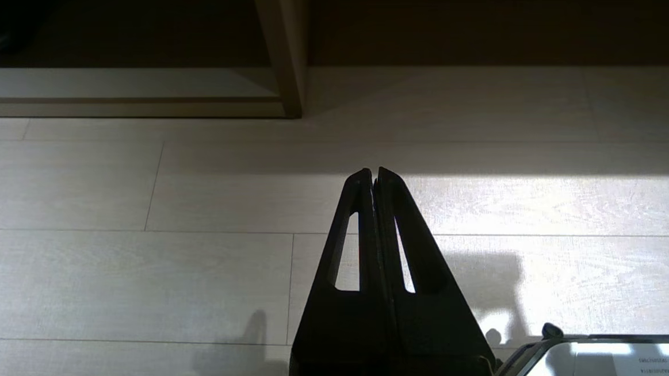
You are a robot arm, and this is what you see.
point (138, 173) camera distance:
762 mm.
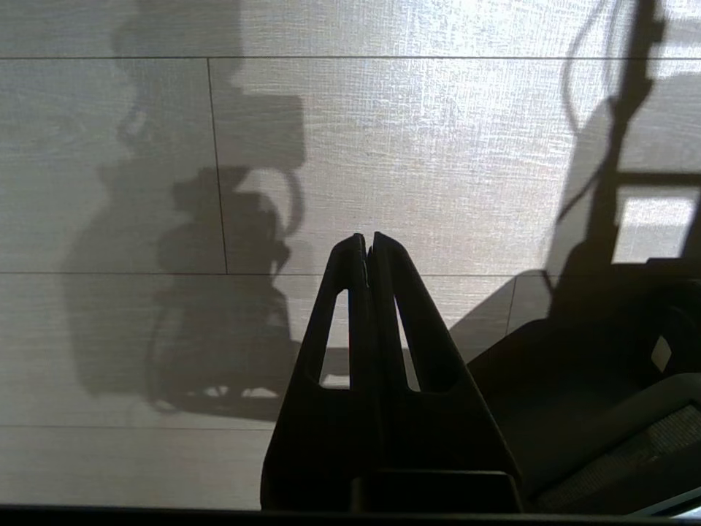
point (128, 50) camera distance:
376 mm.
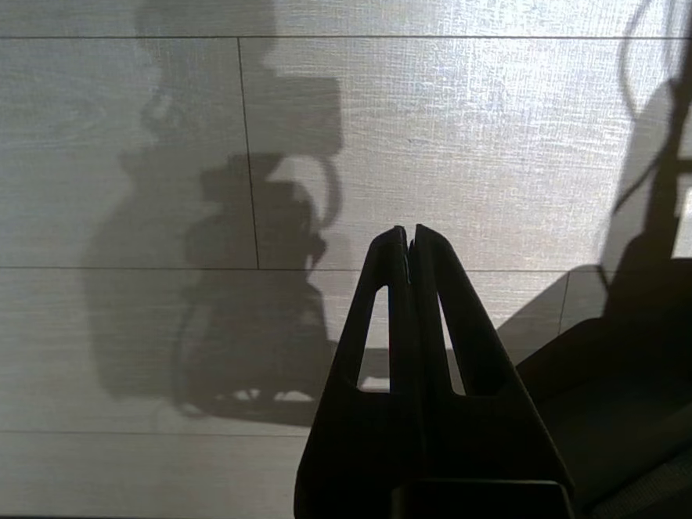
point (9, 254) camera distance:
476 mm.
